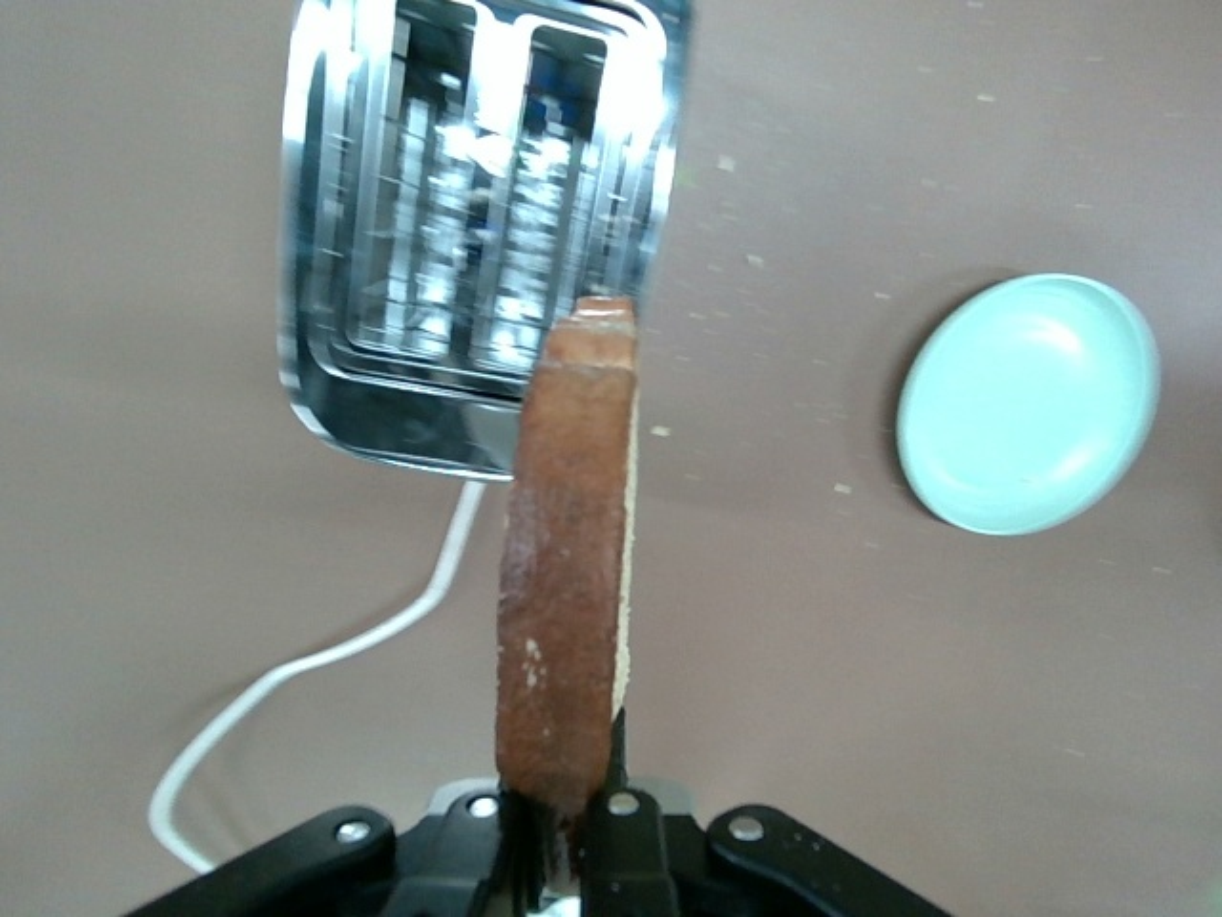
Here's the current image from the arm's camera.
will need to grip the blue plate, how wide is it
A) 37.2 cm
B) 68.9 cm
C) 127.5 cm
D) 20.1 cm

D)

